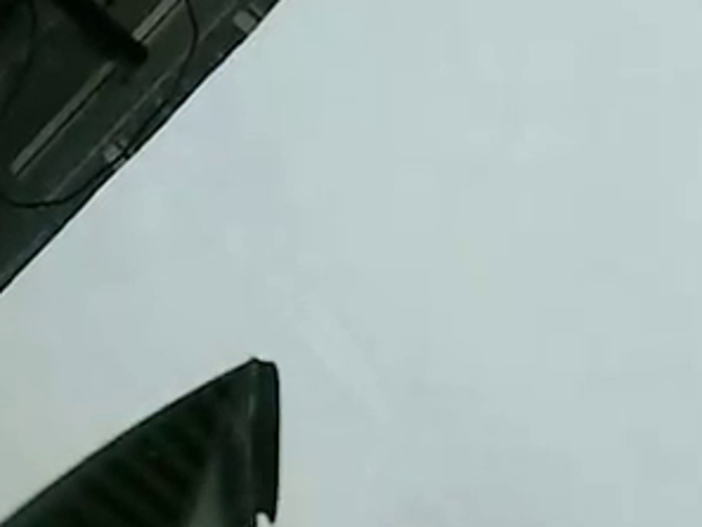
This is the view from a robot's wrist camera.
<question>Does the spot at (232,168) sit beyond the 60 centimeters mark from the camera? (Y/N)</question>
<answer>N</answer>
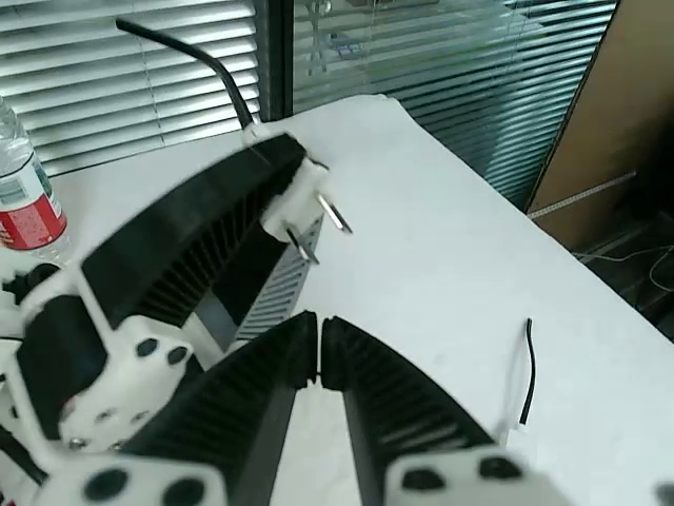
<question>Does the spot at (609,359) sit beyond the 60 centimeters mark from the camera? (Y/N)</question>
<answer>N</answer>
